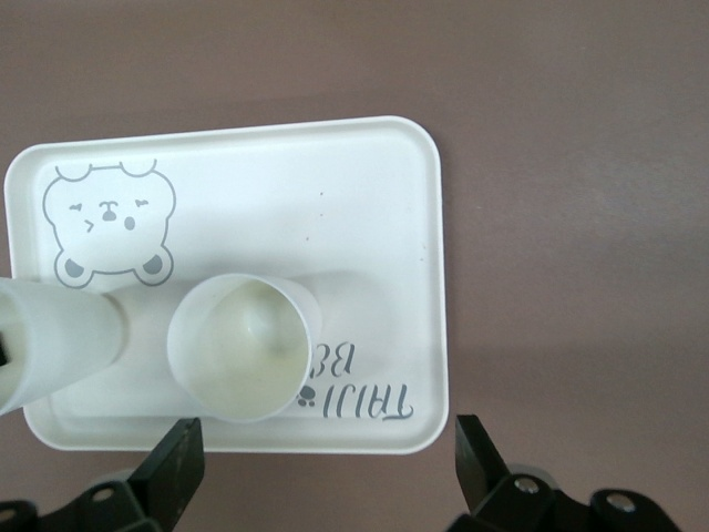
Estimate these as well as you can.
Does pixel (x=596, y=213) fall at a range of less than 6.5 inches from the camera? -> no
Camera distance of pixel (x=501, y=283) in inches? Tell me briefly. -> 11.2 inches.
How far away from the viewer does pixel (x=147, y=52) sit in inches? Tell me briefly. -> Roughly 11.9 inches from the viewpoint.
